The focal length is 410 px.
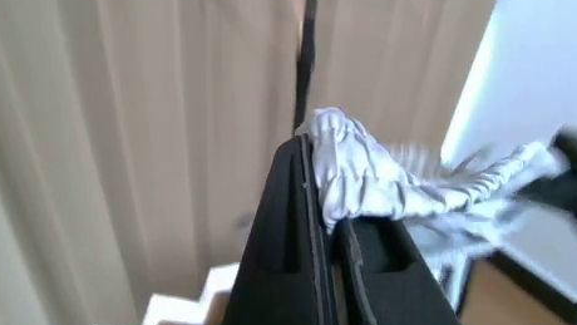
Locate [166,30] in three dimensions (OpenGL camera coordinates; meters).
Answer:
(-0.220, 0.238, -0.733)

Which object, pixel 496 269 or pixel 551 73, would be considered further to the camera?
pixel 496 269

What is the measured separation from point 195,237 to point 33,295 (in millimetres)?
357

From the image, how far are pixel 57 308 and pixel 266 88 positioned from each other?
680 mm

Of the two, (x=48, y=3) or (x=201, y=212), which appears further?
(x=201, y=212)

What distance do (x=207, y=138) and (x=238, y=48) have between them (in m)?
0.214

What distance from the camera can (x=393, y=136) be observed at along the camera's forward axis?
126.2 cm

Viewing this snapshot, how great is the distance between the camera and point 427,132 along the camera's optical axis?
4.459 ft

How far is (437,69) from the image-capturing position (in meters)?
1.211

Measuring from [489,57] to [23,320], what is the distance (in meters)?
1.425

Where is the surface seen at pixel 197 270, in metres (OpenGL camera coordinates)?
(-0.240, -0.286, -1.074)

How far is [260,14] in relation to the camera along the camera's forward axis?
0.844 m

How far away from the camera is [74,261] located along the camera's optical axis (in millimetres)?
891

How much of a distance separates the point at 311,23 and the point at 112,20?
34.6 cm

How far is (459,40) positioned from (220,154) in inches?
30.98

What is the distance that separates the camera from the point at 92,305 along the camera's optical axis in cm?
97.5

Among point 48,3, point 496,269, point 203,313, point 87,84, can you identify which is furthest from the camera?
point 496,269

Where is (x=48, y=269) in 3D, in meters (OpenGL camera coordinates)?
(-0.508, -0.226, -0.849)

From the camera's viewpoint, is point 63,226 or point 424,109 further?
point 424,109

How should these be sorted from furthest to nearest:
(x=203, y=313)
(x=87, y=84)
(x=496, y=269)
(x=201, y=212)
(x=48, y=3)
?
(x=496, y=269)
(x=203, y=313)
(x=201, y=212)
(x=87, y=84)
(x=48, y=3)

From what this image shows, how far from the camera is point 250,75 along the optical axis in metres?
0.905

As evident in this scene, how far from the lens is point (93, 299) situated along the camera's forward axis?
963mm

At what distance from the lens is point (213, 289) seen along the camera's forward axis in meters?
1.223
